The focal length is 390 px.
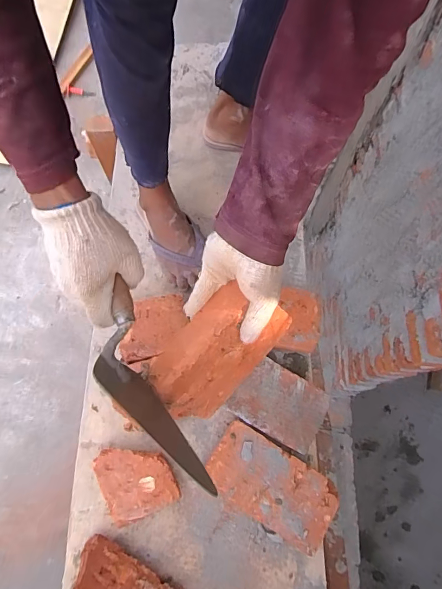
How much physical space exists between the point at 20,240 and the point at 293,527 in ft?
6.762

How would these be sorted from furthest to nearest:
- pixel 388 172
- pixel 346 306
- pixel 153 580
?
pixel 346 306 → pixel 388 172 → pixel 153 580

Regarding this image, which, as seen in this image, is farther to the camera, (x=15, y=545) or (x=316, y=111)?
(x=15, y=545)

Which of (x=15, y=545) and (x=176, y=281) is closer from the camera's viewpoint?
(x=176, y=281)

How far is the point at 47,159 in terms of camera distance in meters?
0.333

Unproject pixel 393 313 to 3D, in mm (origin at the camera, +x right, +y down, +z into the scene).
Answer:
(451, 50, 1011)

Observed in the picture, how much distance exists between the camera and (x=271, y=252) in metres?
0.357

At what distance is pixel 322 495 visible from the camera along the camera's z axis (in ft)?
1.938

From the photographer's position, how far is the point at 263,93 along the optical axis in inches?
12.20

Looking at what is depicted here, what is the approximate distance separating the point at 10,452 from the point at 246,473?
5.148ft

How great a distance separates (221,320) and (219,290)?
1.49 inches

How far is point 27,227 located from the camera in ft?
7.004

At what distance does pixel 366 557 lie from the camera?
160.9 centimetres

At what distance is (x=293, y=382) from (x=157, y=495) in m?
0.274

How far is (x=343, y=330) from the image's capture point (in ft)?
4.622

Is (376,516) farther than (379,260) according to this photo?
Yes

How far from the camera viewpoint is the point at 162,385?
1.418 feet

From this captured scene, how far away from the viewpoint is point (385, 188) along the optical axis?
3.572 ft

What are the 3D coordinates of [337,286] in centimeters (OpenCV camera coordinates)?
(45.5, -3.3, 151.5)

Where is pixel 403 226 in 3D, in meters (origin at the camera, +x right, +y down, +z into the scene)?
(0.466, -0.174, 0.988)

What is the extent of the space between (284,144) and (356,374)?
3.597ft

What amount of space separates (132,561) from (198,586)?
0.114 m

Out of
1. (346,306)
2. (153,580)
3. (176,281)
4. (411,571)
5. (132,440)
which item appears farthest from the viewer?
(411,571)
